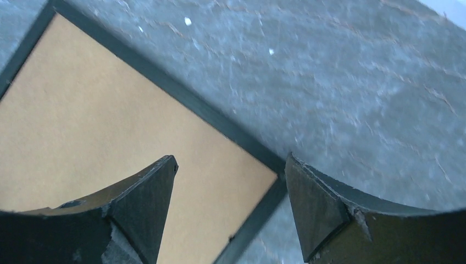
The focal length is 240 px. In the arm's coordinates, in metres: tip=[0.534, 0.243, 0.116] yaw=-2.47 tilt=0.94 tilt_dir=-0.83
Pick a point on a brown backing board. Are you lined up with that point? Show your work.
Brown backing board: at (91, 122)
Spot straight below the gripper: (239, 153)
Gap right in the picture ≈ -0.170 m
Gap up in the picture ≈ 0.035 m
Picture right, in the arm's axes = (cos(yaw), sin(yaw)) = (cos(-2.47), sin(-2.47)) = (-0.783, -0.622)
Picture up, in the arm's axes = (-sin(yaw), cos(yaw)) = (0.622, -0.783)
Move = gap right × picture right + gap up × picture up = -0.170 × (-0.783, -0.622) + 0.035 × (0.622, -0.783) = (0.155, 0.078) m
New position = tip + move = (0.534, 0.243) + (0.155, 0.078) = (0.689, 0.321) m
Distance to move = √(0.155² + 0.078²) = 0.174 m
Lined up (within 0.02 m)? 0.174 ≥ 0.02, so no
